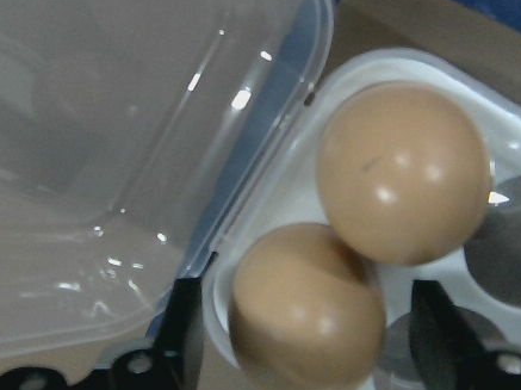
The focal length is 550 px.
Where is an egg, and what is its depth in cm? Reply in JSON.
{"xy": [308, 317], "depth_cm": 13.0}
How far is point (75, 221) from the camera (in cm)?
19.1
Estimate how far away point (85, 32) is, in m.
0.177
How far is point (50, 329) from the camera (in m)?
0.202
